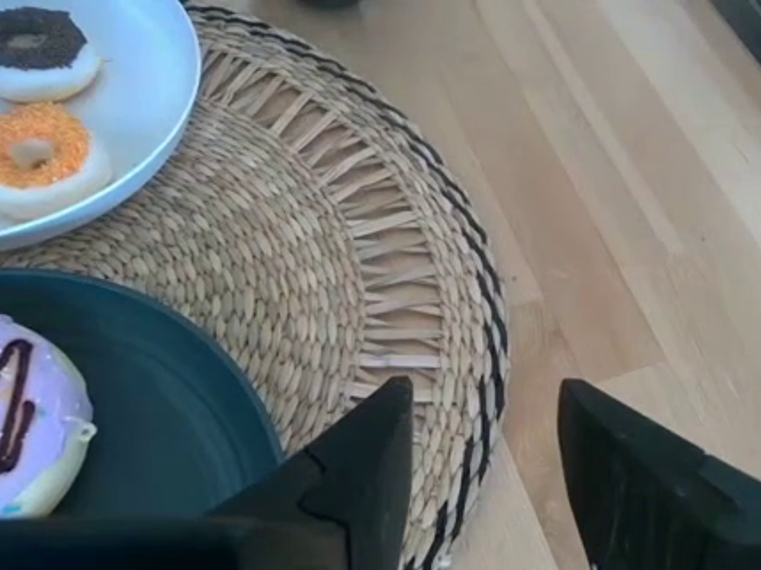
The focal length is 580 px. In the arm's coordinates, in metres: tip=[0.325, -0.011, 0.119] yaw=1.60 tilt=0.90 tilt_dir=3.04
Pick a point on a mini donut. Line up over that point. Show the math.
Mini donut: pixel (39, 158)
Where the gripper would land: (414, 534)
Gap right in the image ~ -0.160 m
Gap up in the image ~ 0.133 m
Image right, in the arm's axes = (cos(yaw), sin(yaw)) = (cos(1.60), sin(1.60)) = (-0.029, 1.000)
Image up, in the arm's axes = (-sin(yaw), cos(yaw)) = (-1.000, -0.029)
Move = gap right * image right + gap up * image up = -0.160 * (-0.029, 1.000) + 0.133 * (-1.000, -0.029) = (-0.128, -0.164) m
New position = tip + move = (0.325, -0.011) + (-0.128, -0.164) = (0.197, -0.175) m
Length of the move = sqrt((-0.128)**2 + (-0.164)**2) = 0.208 m
Lined up to begin with (within 0.02 m)? 0.208 >= 0.02, so no
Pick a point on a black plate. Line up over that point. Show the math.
Black plate: pixel (185, 444)
Where the gripper would land: (414, 534)
Gap right in the image ~ -0.085 m
Gap up in the image ~ 0.027 m
Image right, in the arm's axes = (cos(yaw), sin(yaw)) = (cos(1.60), sin(1.60)) = (-0.029, 1.000)
Image up, in the arm's axes = (-sin(yaw), cos(yaw)) = (-1.000, -0.029)
Move = gap right * image right + gap up * image up = -0.085 * (-0.029, 1.000) + 0.027 * (-1.000, -0.029) = (-0.025, -0.086) m
New position = tip + move = (0.325, -0.011) + (-0.025, -0.086) = (0.300, -0.097) m
Length of the move = sqrt((-0.025)**2 + (-0.086)**2) = 0.090 m
Lined up to begin with (within 0.02 m)? 0.090 >= 0.02, so no
